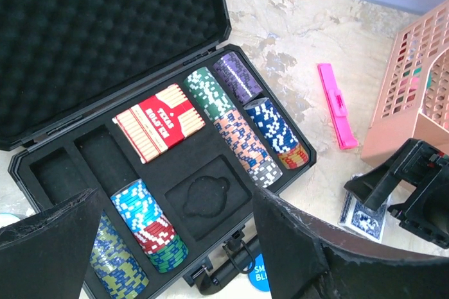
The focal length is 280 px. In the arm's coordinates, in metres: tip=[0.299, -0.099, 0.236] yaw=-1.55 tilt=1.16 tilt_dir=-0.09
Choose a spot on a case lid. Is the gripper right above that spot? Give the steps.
Case lid: at (31, 54)
Spot straight below the gripper: (145, 215)
Error right in the picture ≈ -0.131 m
Error up in the picture ≈ 0.161 m
Picture right, in the arm's axes = (cos(yaw), sin(yaw)) = (cos(-1.55), sin(-1.55)) = (0.021, -1.000)
Picture up, in the arm's axes = (-sin(yaw), cos(yaw)) = (1.000, 0.021)
Move = error right × picture right + error up × picture up = -0.131 × (0.021, -1.000) + 0.161 × (1.000, 0.021) = (0.158, 0.134) m
Target = tip + move = (0.299, -0.099) + (0.158, 0.134) = (0.457, 0.035) m
Length of the move = √(0.158² + 0.134²) = 0.207 m
Lined up (within 0.02 m)? 0.207 ≥ 0.02, so no
